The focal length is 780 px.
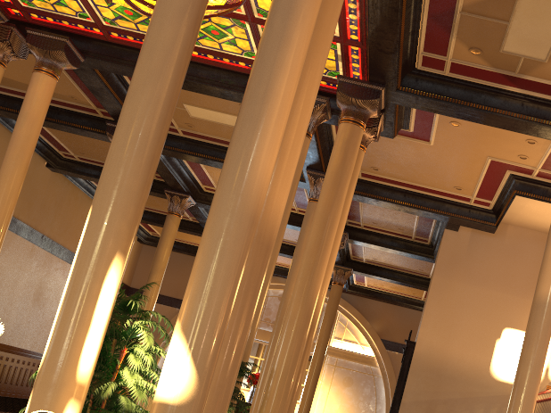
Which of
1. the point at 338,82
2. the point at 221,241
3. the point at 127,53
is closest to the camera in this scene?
the point at 221,241

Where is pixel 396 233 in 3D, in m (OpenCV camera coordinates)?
(2.94, 0.63, 18.82)

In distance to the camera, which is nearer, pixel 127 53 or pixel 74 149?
pixel 127 53

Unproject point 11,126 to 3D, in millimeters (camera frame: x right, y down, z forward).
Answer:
(-5772, -1676, 18486)

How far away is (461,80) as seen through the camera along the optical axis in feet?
34.4

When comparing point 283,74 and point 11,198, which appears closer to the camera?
point 283,74

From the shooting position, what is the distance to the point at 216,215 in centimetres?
555

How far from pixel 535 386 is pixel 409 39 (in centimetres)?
475

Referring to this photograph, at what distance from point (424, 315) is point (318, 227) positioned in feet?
20.4

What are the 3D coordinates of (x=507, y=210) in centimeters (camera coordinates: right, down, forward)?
(423, 3, 1394)

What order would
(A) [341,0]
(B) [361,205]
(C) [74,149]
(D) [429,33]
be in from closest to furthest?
(A) [341,0] < (D) [429,33] < (B) [361,205] < (C) [74,149]

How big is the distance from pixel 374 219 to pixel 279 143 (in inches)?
499

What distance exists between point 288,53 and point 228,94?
6924 mm

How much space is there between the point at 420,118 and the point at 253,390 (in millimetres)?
14206

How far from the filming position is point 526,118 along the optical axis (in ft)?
34.1

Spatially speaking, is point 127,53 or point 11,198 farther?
point 127,53

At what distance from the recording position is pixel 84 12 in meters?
12.2

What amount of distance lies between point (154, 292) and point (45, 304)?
485 centimetres

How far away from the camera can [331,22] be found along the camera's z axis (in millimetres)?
6851

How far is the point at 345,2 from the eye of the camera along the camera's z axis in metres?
9.61

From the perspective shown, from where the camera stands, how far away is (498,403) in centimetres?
1501

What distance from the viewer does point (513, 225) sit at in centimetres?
1603

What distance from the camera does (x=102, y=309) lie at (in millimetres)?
5533
